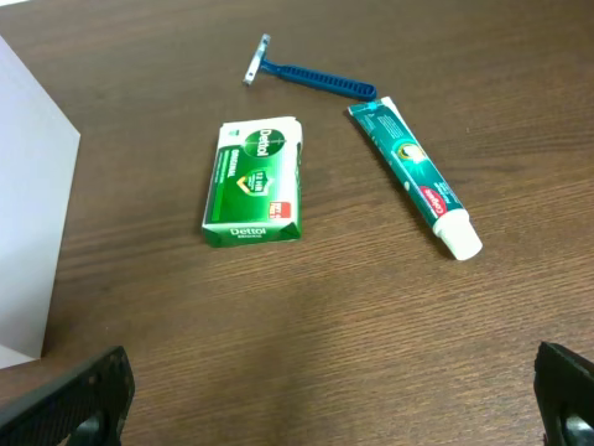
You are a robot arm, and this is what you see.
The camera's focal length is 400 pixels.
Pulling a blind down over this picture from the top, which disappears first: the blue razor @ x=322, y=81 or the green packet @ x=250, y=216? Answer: the blue razor
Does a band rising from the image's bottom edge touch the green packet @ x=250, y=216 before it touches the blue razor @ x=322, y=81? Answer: yes
